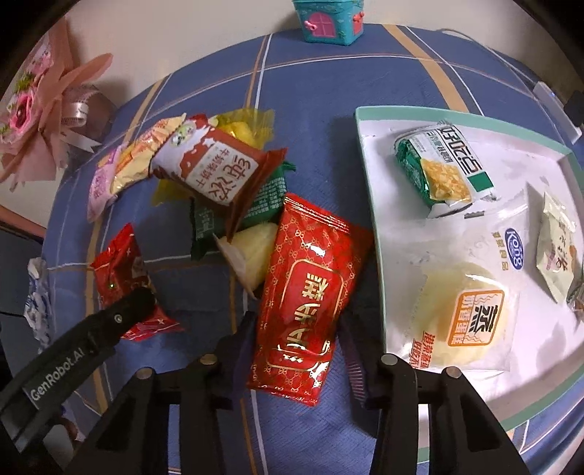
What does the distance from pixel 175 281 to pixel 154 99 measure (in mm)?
337

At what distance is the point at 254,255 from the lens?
0.389 feet

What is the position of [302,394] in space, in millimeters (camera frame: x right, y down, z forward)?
(4, 78, 110)

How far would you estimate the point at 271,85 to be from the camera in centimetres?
18.8

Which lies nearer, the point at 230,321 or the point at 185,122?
the point at 185,122

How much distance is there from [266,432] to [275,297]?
0.102 meters

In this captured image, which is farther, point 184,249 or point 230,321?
point 184,249

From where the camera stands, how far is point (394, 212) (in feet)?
0.439

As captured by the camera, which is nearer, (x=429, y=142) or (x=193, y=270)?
(x=429, y=142)

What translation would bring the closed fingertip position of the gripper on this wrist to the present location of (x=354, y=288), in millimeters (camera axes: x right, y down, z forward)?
(34, -17, 2)

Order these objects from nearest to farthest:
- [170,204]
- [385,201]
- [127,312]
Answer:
[127,312] → [385,201] → [170,204]

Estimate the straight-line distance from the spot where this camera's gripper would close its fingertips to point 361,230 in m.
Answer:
0.065

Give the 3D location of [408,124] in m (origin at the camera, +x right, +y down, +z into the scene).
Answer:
(0.084, -0.099, 0.131)

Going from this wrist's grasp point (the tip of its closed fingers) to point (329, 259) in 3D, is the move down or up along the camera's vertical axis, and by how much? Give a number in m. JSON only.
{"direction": "up", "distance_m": 0.035}

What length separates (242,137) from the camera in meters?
0.136

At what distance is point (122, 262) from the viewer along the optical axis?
115 millimetres

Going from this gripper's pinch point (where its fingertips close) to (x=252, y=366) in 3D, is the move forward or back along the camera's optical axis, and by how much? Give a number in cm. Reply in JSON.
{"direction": "back", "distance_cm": 1.9}

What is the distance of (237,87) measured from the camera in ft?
0.656

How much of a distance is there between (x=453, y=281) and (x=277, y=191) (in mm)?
104

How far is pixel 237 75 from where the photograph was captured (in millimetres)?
209

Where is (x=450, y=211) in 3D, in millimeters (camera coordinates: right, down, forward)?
(90, -26, 106)

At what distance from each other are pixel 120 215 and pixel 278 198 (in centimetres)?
20.9

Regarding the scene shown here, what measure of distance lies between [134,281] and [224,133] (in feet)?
0.364

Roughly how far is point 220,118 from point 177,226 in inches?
3.80

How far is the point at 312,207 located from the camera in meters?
0.126

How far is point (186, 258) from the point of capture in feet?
0.536

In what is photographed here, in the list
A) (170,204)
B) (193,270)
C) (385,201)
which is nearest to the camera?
(385,201)
